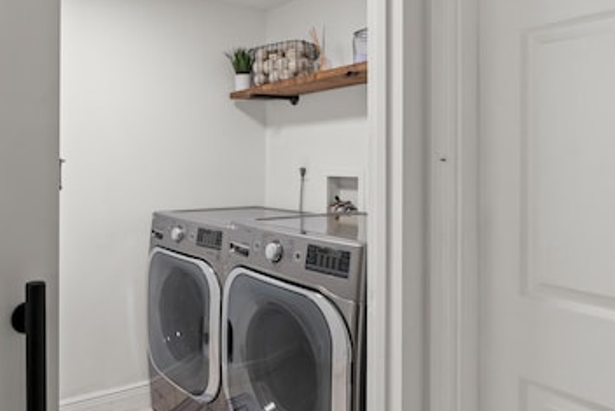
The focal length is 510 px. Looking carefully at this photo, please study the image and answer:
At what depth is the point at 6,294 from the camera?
2.46 ft

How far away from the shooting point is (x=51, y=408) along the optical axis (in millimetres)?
821

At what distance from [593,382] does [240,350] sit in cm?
117

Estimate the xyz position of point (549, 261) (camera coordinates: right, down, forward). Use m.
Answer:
(0.54, 0.12, 1.29)

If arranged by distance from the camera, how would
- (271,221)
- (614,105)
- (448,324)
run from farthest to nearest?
(271,221) → (448,324) → (614,105)

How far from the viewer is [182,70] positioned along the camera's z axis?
2.78 metres

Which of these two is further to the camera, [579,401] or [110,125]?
[110,125]

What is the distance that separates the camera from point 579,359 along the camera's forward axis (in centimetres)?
125

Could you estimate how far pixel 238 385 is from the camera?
202cm

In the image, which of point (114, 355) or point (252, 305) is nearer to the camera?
point (252, 305)

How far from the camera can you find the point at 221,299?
212cm

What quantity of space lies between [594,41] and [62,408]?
261 cm

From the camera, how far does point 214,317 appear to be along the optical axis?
85.0 inches

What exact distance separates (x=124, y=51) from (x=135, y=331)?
1.50m

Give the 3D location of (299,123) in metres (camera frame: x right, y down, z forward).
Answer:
(-0.06, -0.47, 2.91)

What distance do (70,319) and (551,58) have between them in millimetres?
2322

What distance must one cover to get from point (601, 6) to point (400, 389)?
39.2 inches

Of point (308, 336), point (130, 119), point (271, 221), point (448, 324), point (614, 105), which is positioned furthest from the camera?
point (130, 119)

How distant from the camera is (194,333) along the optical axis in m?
2.29

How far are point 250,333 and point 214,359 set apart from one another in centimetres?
32

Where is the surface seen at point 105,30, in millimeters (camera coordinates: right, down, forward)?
(-1054, -909, 2498)

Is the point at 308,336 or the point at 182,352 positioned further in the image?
the point at 182,352

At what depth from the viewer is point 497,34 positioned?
134 cm
